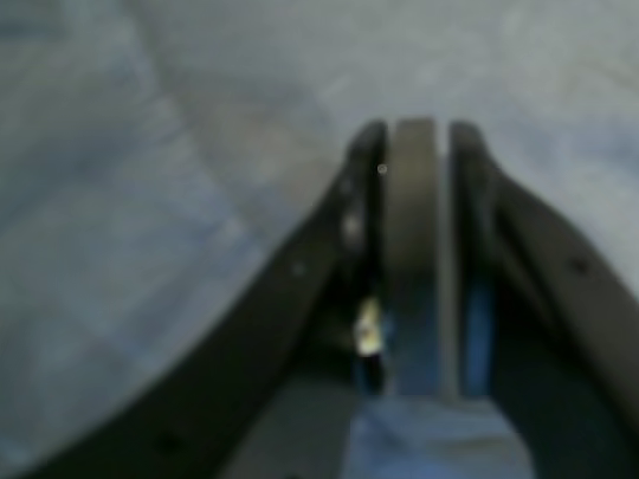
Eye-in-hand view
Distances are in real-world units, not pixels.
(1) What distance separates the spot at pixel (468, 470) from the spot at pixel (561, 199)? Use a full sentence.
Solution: Measured point to point, the spot at pixel (468, 470) and the spot at pixel (561, 199) are 7.9 centimetres apart.
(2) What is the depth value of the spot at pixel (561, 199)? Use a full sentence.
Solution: As far as I can tell, the spot at pixel (561, 199) is 16.0 centimetres from the camera.
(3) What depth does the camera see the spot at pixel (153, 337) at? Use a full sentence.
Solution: In camera coordinates, the spot at pixel (153, 337) has a depth of 14.7 centimetres.
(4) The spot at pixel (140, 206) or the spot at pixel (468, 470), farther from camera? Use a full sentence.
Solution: Looking at the spot at pixel (140, 206) and the spot at pixel (468, 470), the one further back is the spot at pixel (468, 470).
